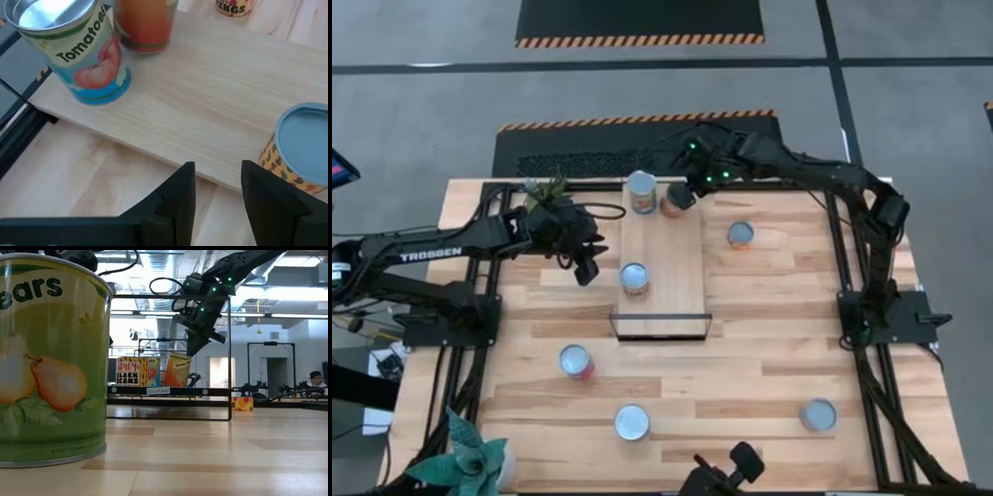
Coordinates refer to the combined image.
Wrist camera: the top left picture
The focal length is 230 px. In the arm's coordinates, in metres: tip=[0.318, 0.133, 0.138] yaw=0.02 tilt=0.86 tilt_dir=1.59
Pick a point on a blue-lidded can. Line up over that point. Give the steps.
Blue-lidded can: pixel (320, 146)
Spot straight below the gripper: (208, 219)
Gap right in the picture ≈ 0.081 m
Gap up in the picture ≈ 0.035 m
Picture right, in the arm's axes = (cos(yaw), sin(yaw)) = (cos(0.02), sin(0.02)) = (1.000, 0.020)
Picture up, in the arm's axes = (-sin(yaw), cos(yaw)) = (-0.020, 1.000)
Move = gap right × picture right + gap up × picture up = 0.081 × (1.000, 0.020) + 0.035 × (-0.020, 1.000) = (0.080, 0.037) m
Target = tip + move = (0.318, 0.133) + (0.080, 0.037) = (0.398, 0.170) m
Length of the move = √(0.080² + 0.037²) = 0.088 m
Already lined up (within 0.02 m)? 0.088 ≥ 0.02, so no
